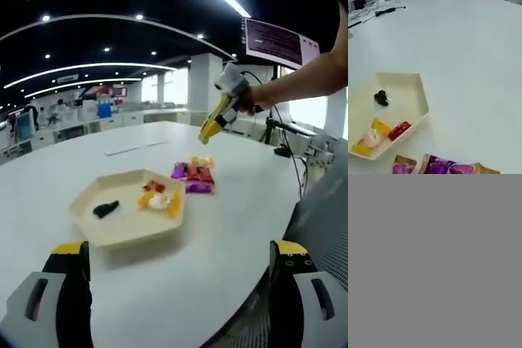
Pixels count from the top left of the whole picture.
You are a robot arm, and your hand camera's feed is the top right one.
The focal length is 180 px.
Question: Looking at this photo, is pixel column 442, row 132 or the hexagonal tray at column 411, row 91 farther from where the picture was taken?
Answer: hexagonal tray at column 411, row 91

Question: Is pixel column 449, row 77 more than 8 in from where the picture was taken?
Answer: Yes

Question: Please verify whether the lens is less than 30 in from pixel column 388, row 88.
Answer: Yes

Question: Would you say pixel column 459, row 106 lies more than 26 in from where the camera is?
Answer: No

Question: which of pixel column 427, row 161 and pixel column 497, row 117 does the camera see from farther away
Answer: pixel column 497, row 117

